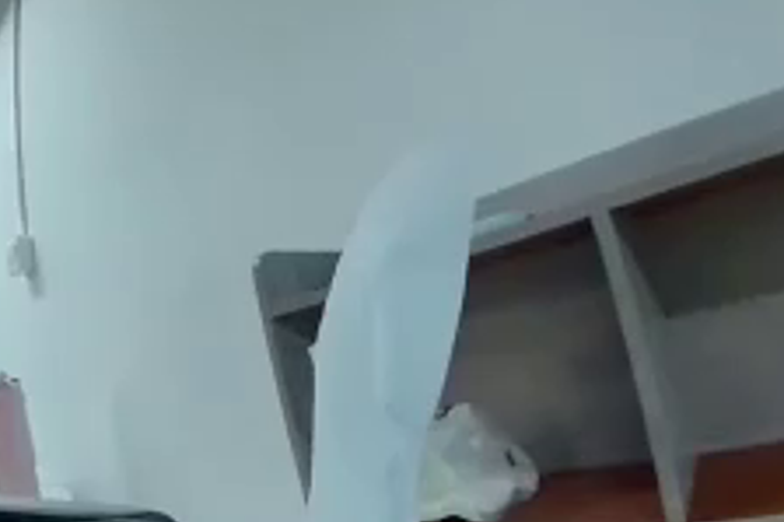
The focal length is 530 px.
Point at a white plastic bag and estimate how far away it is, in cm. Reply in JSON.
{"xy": [477, 474], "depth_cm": 38.9}
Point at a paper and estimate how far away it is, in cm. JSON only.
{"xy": [369, 313], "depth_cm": 13.1}
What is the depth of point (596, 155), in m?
0.428
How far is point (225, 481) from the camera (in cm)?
77.4
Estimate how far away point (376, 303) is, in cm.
13.2
